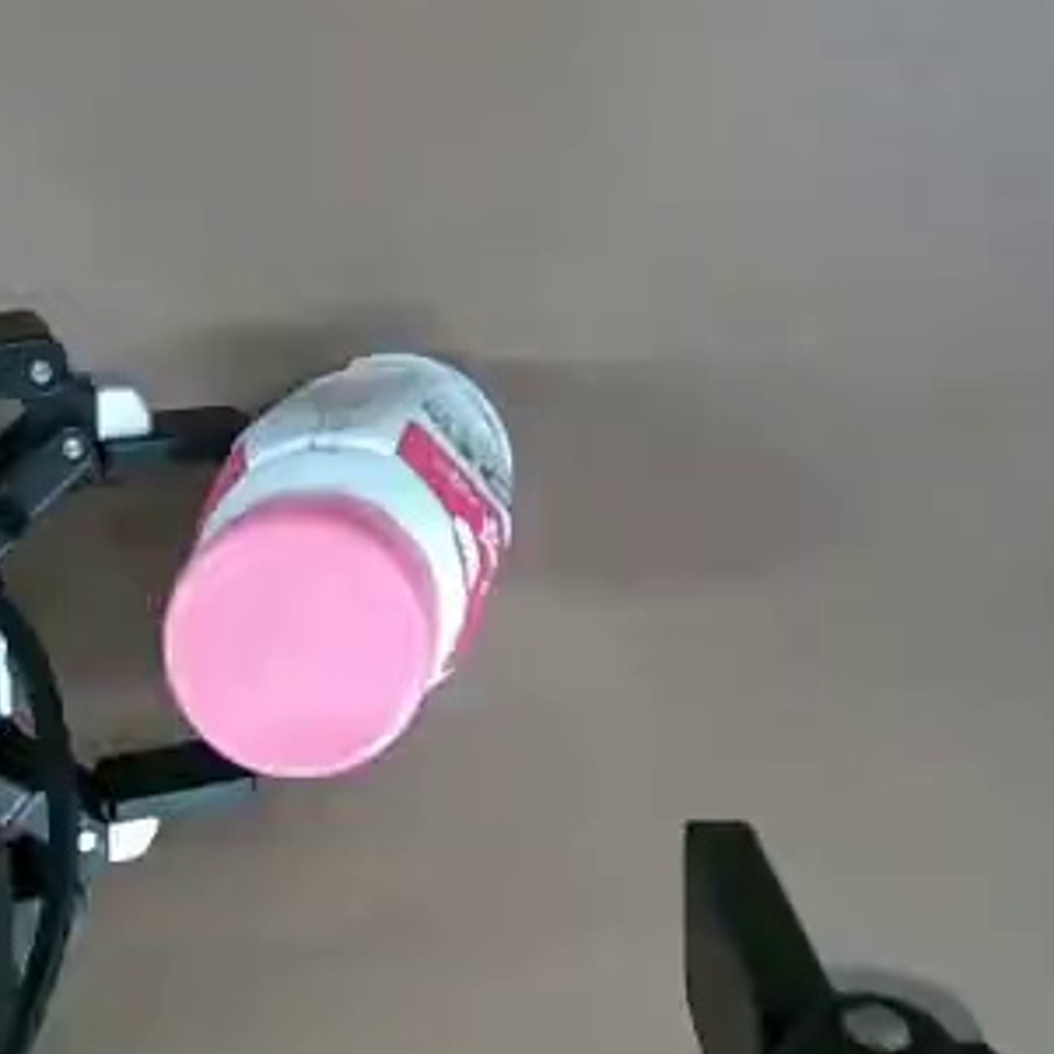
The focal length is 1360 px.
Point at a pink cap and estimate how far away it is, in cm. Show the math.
Pixel: (299, 632)
Endpoints: (301, 495), (301, 775)
Size in the image = 775 − 495 = 280 px
Real size ≈ 4.0 cm
Depth = focal length × real size / size in the image = 1360 × 4.0 / 280 = 19.4 cm
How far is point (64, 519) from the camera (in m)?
0.398
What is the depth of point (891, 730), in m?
0.392
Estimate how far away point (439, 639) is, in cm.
20.5
